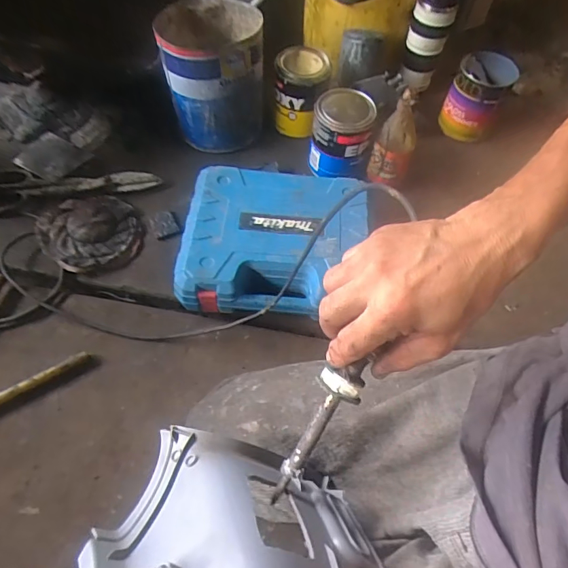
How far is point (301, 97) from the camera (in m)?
0.80
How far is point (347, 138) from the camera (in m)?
0.73
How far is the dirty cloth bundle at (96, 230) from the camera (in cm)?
72.6
